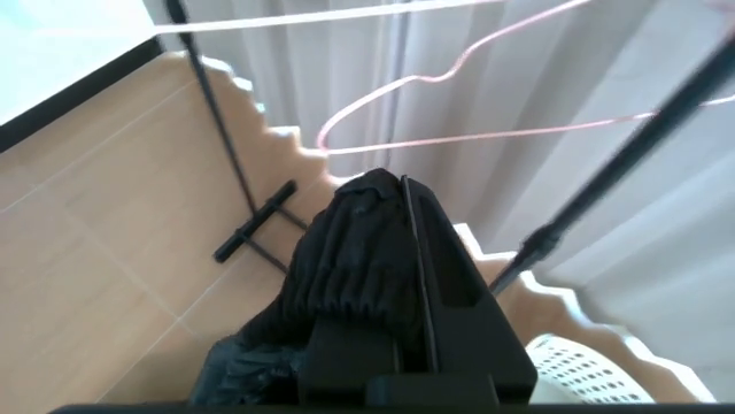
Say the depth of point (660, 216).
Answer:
I'd say 78.4 centimeters.
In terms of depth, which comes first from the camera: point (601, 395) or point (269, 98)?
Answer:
Point (601, 395) is the nearer one.
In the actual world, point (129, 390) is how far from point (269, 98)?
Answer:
approx 106.4 centimeters
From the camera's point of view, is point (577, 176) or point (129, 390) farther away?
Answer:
I'd go with point (129, 390).
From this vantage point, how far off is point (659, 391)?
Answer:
Maybe 113.2 centimeters.
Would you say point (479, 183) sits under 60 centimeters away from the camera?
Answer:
No
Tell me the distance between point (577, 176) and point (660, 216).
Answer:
Just about 18.1 centimeters.
